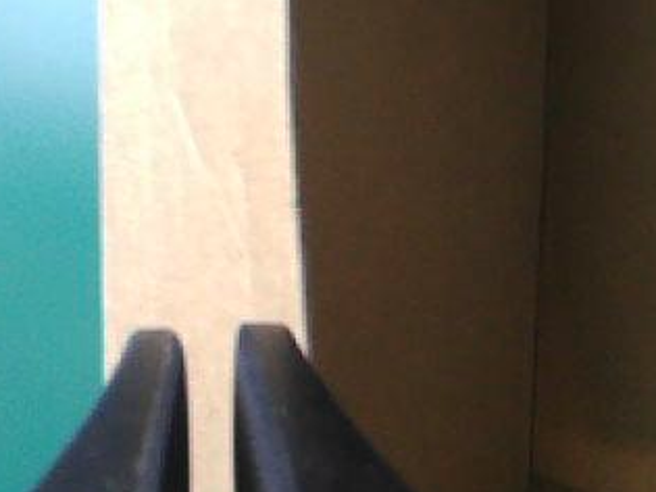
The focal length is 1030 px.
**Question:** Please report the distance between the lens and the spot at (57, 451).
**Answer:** Approximately 61.2 cm.

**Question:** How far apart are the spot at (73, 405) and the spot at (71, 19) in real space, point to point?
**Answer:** Estimated: 22.6 cm.

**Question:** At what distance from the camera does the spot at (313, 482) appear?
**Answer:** 8.6 cm or so.

